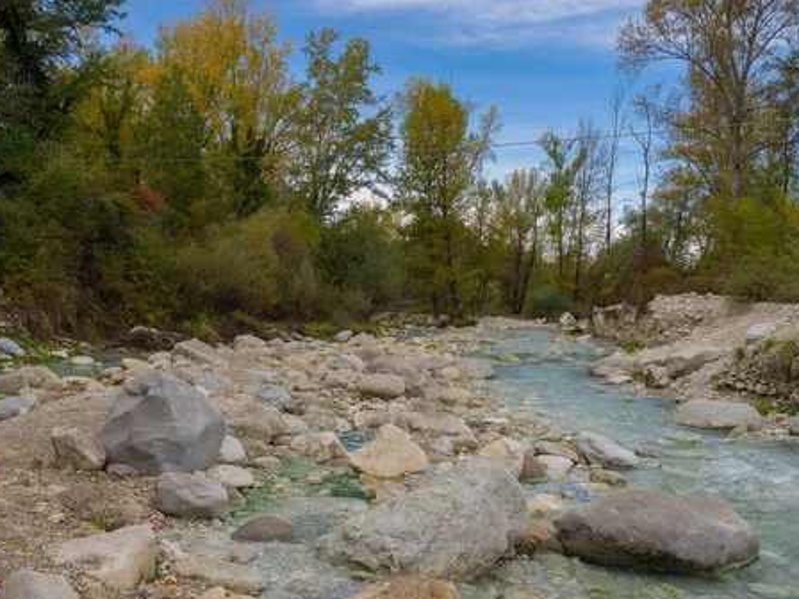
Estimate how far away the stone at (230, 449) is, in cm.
586.7
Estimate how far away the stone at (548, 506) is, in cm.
504.7
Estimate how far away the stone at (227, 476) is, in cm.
532.8
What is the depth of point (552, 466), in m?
6.203
